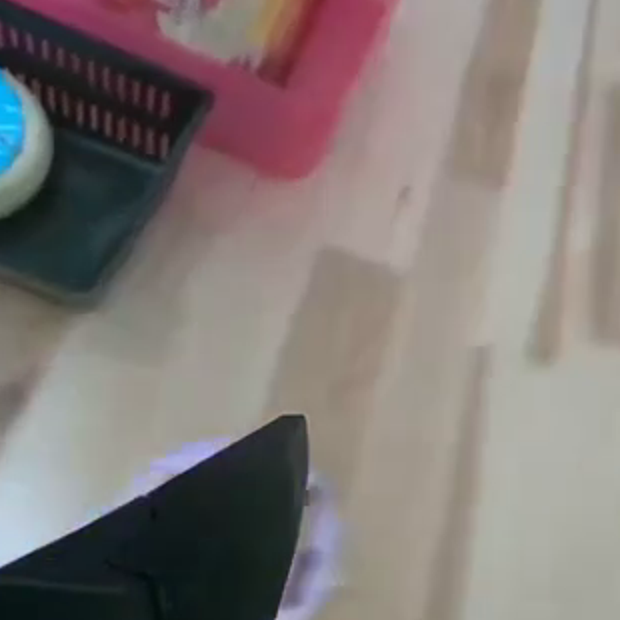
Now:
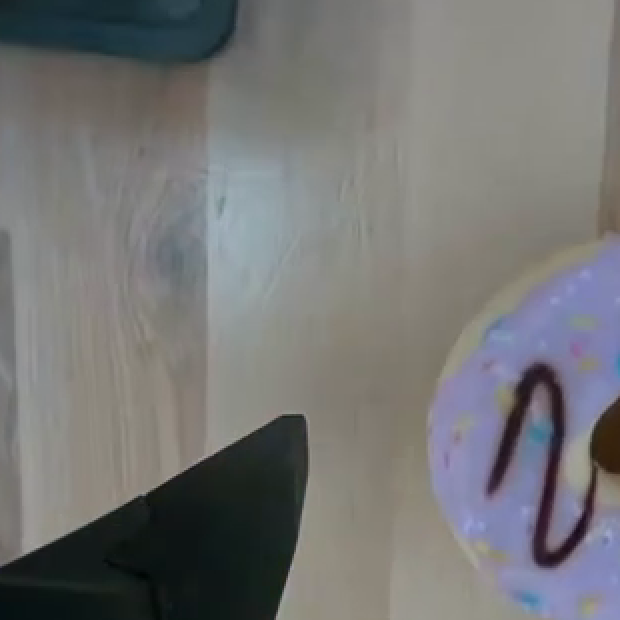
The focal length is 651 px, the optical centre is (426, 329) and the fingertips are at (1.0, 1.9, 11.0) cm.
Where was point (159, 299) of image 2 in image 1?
out of view
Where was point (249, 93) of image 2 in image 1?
[92, 338]
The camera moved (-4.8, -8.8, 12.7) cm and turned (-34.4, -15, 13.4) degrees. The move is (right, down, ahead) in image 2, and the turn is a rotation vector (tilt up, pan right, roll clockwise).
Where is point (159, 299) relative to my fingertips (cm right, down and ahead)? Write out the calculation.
Match in image 1: out of view, so can't triangulate
Estimated depth ≈ 14.5 cm
Right of the camera = (x − centre x) × depth / focal length = (159 − 426) × 14.5 / 651 = -5.9 cm
Down from the camera = (y − centre y) × depth / focal length = (299 − 329) × 14.5 / 651 = -0.7 cm
From the fingertips = (right, down, depth) − fingertips = (-5.9, -0.7, 14.5) − (1.0, 1.9, 11.0) = (-6.9, -2.6, 3.5) cm
If I closed now, would that point be between the fingertips? no
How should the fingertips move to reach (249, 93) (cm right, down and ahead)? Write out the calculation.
Match in image 1: (92, 338)
Lens distortion: small
With the camera's turn undone = (92, 338) rotated by (34.4, 15, -13.4) degrees = (219, -10)
Disparity in y = -10 − 93 = -103 px
Pixels from centre = -10 − 329 = -339 px
Depth = (focal length × move down − pixels from centre × move ahead) / disparity = (651 × (-8.8) − (-339) × 12.7) / (-103) = (-5728.8 − (-4305.3)) / (-103) = -1423.5 / (-103) = 13.8 cm
Right of the camera = (x − centre x) × depth / focal length = (249 − 426) × 13.8 / 651 = -3.8 cm
Down from the camera = (y − centre y) × depth / focal length = (93 − 329) × 13.8 / 651 = -5.0 cm
From the fingertips = (right, down, depth) − fingertips = (-3.8, -5.0, 13.8) − (1.0, 1.9, 11.0) = (-4.8, -6.9, 2.8) cm
If I closed now, would that point be between the fingertips? no
